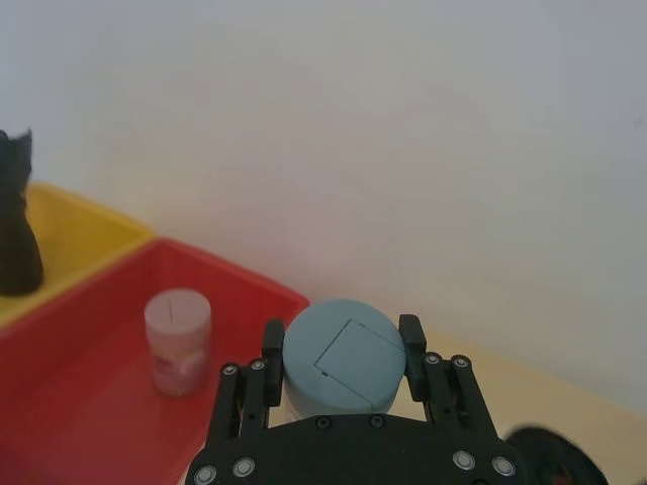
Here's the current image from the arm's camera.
I need to know which of the point at (297,20) and the point at (281,131) is farther from the camera. Tell me briefly.
The point at (281,131), I'd say.
What is the distance between the camera and the point at (581,372)? Tell me briefly.
Around 34.2 centimeters.
The point at (399,426) is how far from the point at (581,372)? Tell me briefly.
~31.8 centimeters
Find the depth of the point at (503,288). Tell me briefly.
It's about 33.0 centimeters away.
For this image, is the camera closer to the point at (142,27) or not, when compared with the point at (399,426)? Answer yes or no.
no
Estimate how far from the lens the point at (517,316) is. Tell me briefly.
It's about 34.0 centimeters away.
What's the straight distance from the point at (281,131) over to the point at (517,316)? Tell me briefly.
~26.0 centimeters
